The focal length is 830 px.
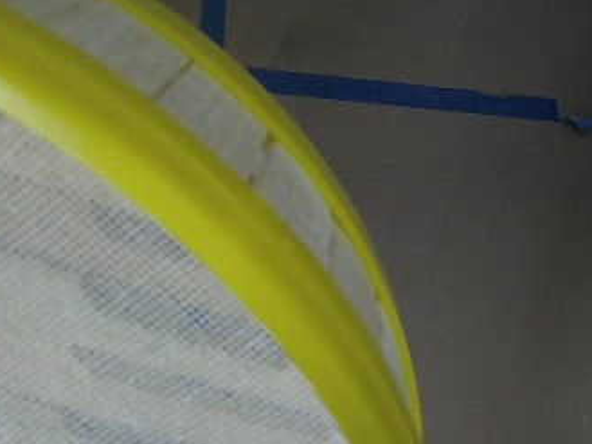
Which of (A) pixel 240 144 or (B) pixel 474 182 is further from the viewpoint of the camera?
(B) pixel 474 182

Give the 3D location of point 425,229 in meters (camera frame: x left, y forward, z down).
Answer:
(-0.060, 0.383, 0.003)

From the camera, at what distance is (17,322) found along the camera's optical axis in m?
0.17

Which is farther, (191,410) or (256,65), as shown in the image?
(256,65)

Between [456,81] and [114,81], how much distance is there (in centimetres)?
26.8

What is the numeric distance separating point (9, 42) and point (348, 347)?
61 mm

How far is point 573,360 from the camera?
40.2cm

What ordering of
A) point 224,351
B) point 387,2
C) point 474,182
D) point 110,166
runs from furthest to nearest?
1. point 474,182
2. point 387,2
3. point 224,351
4. point 110,166

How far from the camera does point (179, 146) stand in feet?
0.37

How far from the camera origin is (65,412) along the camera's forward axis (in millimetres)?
173

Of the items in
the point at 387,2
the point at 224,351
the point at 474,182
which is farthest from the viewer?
the point at 474,182

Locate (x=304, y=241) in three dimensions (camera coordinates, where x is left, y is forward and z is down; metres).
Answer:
(-0.001, 0.124, 0.003)

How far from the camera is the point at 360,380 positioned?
0.12 m

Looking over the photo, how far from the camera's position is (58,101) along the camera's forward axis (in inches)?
4.27

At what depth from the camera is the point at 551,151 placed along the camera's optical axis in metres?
0.37

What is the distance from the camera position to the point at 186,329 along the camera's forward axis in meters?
0.16

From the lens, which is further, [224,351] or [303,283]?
[224,351]

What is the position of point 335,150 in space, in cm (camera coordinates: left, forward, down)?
(-1.8, 37.2, -3.2)

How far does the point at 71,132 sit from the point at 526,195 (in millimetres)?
300

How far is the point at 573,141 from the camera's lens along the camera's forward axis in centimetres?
36.9

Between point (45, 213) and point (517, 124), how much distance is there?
25.9 centimetres

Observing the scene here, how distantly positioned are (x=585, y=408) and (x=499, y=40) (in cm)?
19.2

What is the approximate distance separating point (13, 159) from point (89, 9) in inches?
1.38
